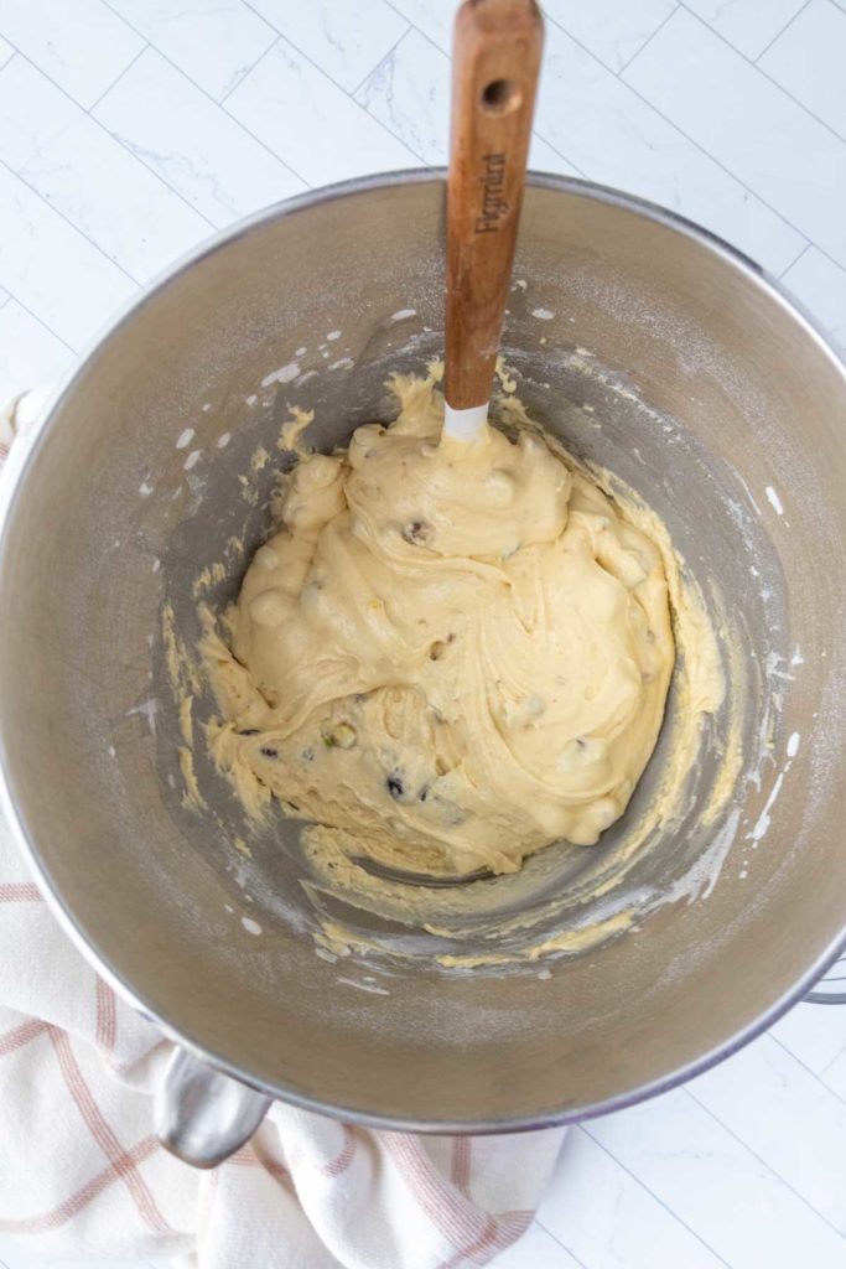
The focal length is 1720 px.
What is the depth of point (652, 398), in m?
0.494
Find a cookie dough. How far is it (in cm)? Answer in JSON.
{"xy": [444, 648], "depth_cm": 53.5}
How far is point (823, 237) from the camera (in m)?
0.570
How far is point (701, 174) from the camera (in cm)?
57.1
